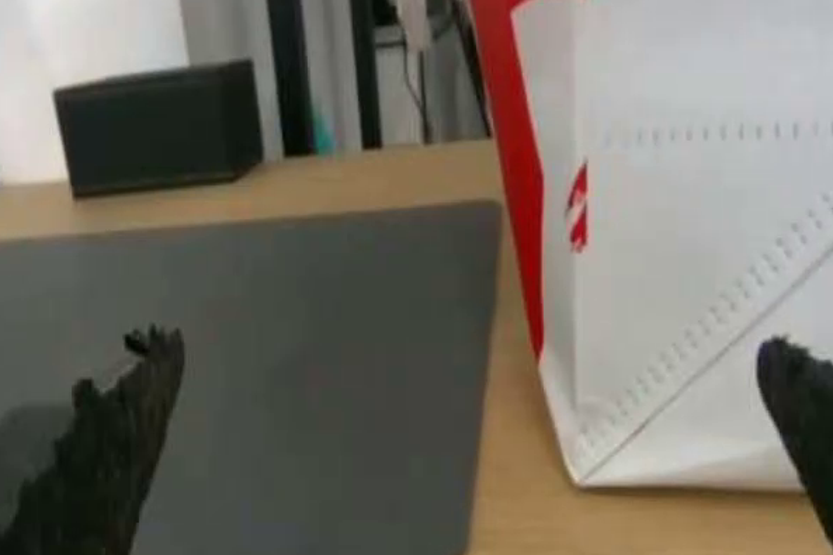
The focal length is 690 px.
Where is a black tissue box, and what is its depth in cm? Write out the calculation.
Position in the image: (172, 127)
Endpoints: (63, 142), (258, 117)
Apparent size = √((258 − 63)² + (142 − 117)²) = 197 px
Actual size ≈ 22.7 cm
Distance = focal length × actual size ÷ apparent size = 690 × 22.7 ÷ 197 = 79.5 cm
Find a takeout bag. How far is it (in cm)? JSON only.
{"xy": [785, 70], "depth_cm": 20.2}
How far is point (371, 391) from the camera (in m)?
0.351
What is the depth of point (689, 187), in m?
0.218
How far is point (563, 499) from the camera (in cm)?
25.9
